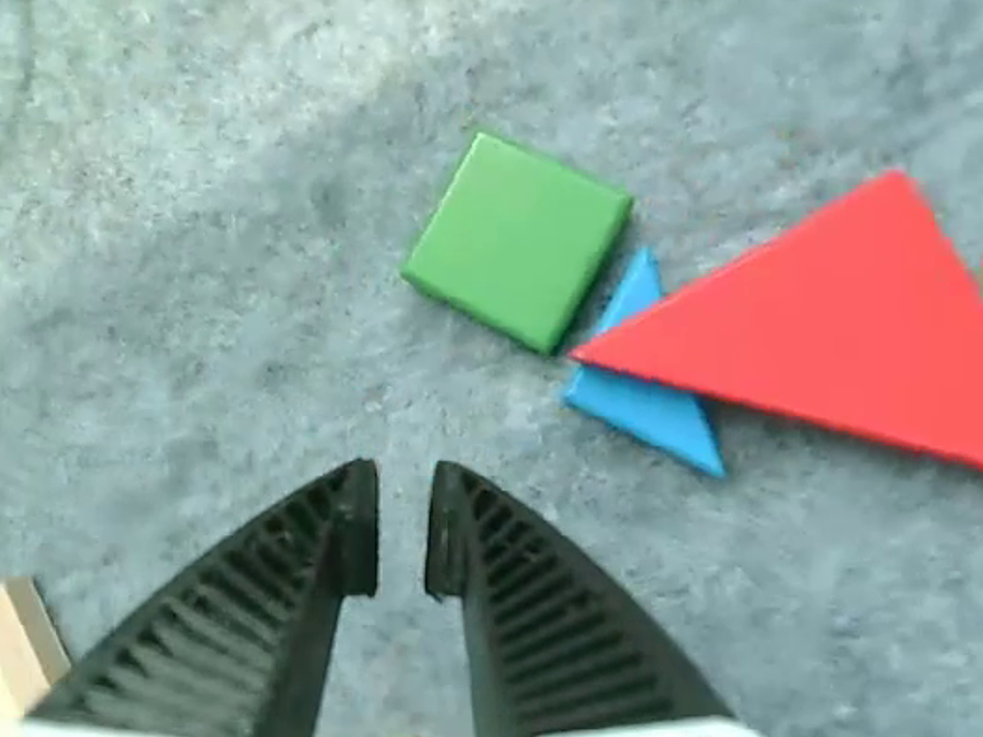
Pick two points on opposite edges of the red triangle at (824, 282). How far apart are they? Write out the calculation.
Physical size ≈ 4.2 cm
Opposite edges: (789, 415), (848, 195)
Apparent size = √((848 − 789)² + (415 − 195)²) = 228 px
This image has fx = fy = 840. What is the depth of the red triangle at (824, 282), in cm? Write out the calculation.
Distance from the camera = focal length × physical size ÷ apparent size = 840 × 4.2 ÷ 228 = 15.5 cm
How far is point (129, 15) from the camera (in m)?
0.208
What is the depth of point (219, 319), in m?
0.195
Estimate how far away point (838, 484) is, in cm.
15.9
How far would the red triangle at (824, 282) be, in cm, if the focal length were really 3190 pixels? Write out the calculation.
Distance from the camera = focal length × physical size ÷ apparent size = 3190 × 4.2 ÷ 228 = 58.8 cm
